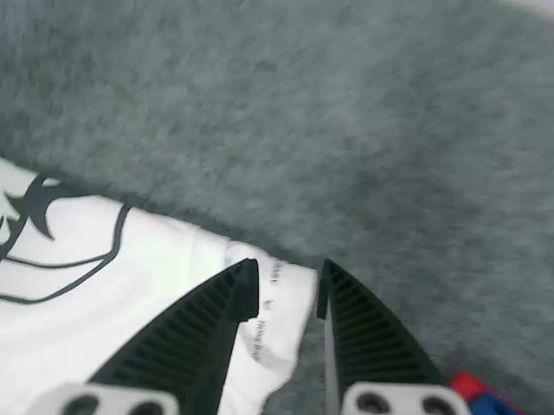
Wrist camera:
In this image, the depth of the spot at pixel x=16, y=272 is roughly 21 centimeters.
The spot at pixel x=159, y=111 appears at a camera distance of 23 centimeters.
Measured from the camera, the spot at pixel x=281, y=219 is 24 centimeters away.
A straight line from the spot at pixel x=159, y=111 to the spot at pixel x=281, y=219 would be 10 centimeters long.
